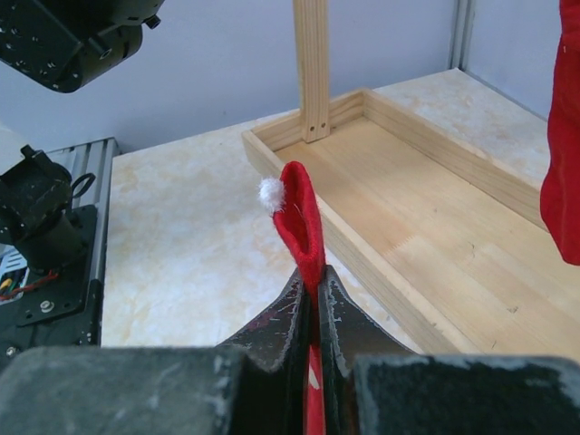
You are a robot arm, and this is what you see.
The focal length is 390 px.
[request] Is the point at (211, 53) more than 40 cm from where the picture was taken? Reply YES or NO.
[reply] YES
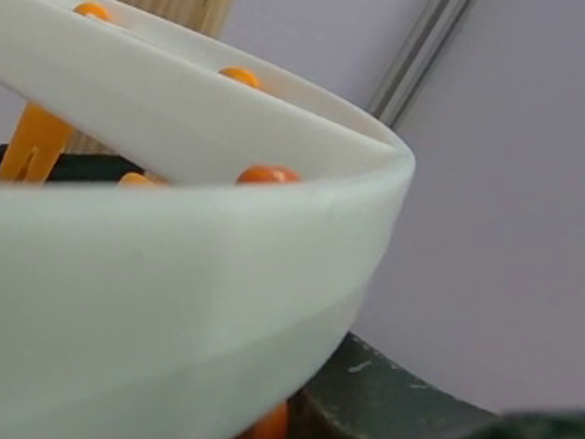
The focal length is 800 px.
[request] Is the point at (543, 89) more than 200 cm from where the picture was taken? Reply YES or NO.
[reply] NO
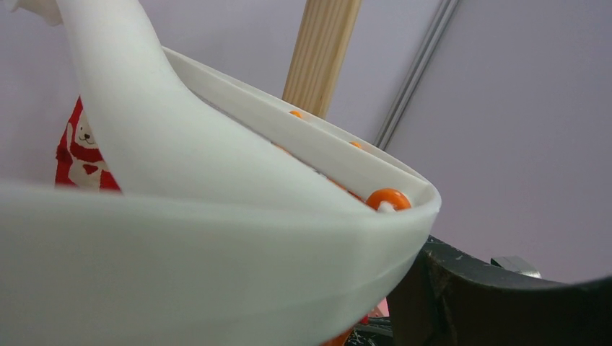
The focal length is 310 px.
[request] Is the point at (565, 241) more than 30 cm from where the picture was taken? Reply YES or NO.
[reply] YES
